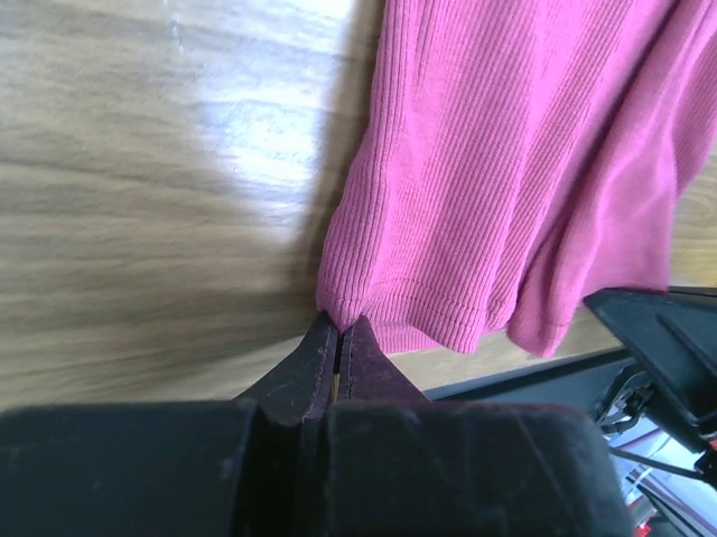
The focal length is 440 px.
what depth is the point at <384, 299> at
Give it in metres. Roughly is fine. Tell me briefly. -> Its depth is about 0.15 metres.
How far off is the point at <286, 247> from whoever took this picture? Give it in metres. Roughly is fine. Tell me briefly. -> It's roughly 0.13 metres from the lens.
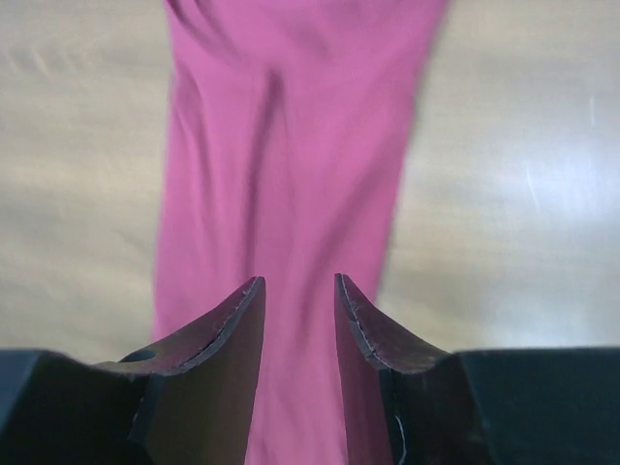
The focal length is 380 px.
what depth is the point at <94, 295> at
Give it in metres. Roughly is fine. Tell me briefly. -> Its depth is about 0.34 metres.
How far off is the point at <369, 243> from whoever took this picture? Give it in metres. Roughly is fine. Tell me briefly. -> It's roughly 0.26 metres from the lens.
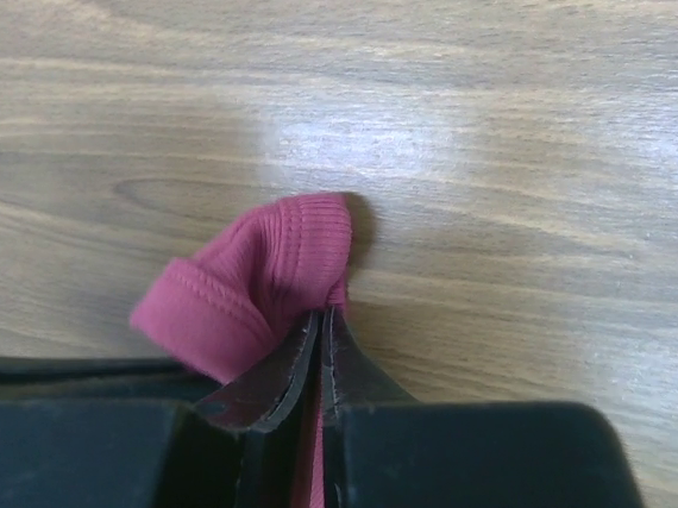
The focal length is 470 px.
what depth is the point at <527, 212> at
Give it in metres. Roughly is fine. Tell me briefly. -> Its depth is about 0.13 metres.
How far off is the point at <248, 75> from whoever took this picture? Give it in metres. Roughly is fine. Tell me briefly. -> It's roughly 0.15 metres from the lens.
